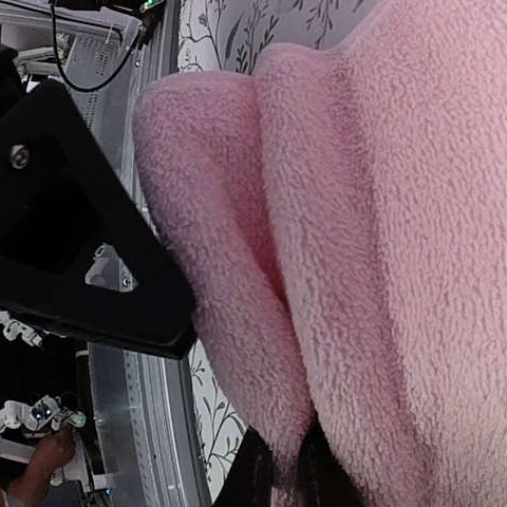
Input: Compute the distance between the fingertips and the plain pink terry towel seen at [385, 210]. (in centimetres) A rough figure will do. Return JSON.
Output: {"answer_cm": 7}
